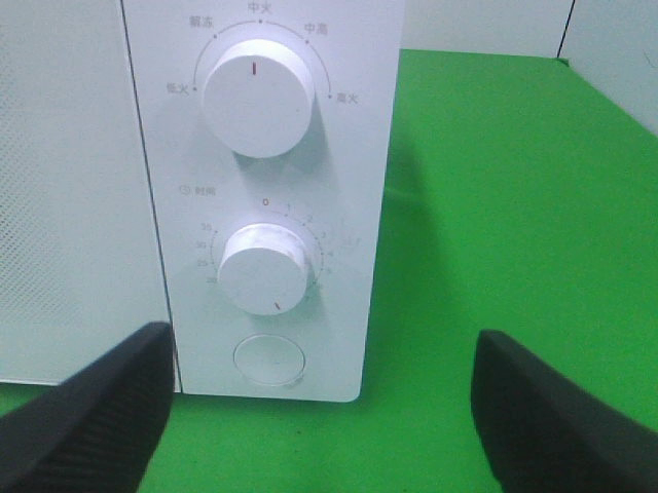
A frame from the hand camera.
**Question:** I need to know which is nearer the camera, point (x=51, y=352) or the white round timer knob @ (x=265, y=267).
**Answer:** The white round timer knob @ (x=265, y=267) is closest.

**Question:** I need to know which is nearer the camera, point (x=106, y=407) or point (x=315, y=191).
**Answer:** Point (x=106, y=407) is closest.

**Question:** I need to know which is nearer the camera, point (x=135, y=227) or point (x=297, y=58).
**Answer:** Point (x=297, y=58) is closest.

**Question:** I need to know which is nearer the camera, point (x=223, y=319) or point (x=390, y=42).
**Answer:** Point (x=390, y=42) is closest.

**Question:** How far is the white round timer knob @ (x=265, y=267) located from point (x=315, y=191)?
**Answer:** About 3.6 centimetres, straight-line.

